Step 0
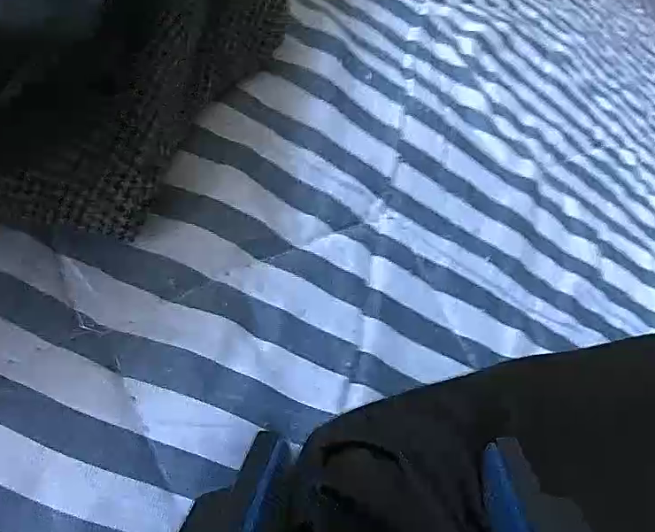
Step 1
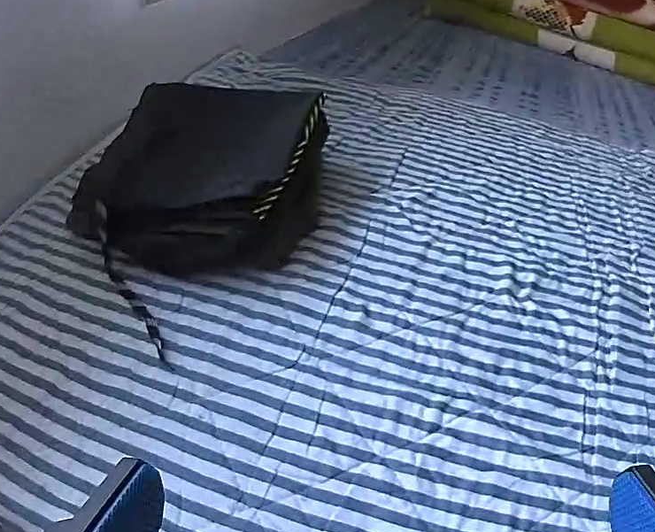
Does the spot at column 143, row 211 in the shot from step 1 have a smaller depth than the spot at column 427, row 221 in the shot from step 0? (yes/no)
no

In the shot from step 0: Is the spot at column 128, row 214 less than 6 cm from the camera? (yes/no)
no

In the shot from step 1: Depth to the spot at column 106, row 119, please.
71.8 cm

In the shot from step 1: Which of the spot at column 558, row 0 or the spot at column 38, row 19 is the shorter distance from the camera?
the spot at column 38, row 19

